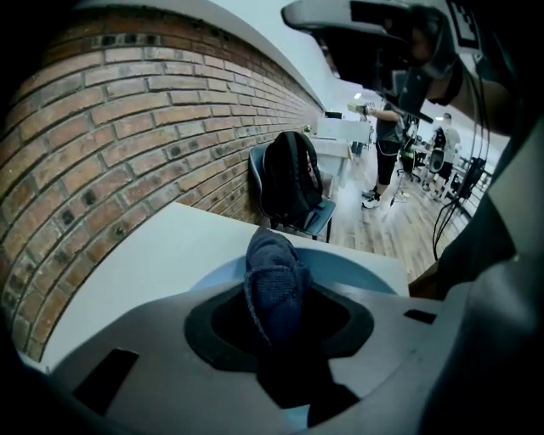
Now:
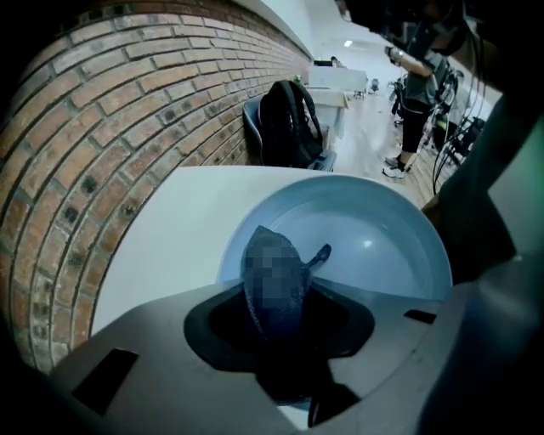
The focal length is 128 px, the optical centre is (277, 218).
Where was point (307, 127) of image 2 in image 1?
[308, 176]
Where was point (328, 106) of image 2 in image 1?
[333, 157]
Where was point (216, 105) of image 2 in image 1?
[223, 148]
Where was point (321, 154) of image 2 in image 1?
[320, 204]
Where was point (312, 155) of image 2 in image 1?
[310, 204]
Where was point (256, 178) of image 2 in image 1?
[231, 235]
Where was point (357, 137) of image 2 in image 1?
[359, 186]
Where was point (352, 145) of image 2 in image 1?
[354, 194]
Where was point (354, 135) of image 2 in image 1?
[357, 184]
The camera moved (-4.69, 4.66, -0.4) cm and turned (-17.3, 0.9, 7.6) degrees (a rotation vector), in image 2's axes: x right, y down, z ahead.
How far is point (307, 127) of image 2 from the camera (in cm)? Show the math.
Same point in image 1: (308, 176)
Lens distortion: too large to triangulate
Estimated depth ≈ 71.6 cm
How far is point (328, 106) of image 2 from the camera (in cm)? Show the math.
Same point in image 1: (333, 157)
Lens distortion: too large to triangulate
Estimated depth ≈ 103.9 cm
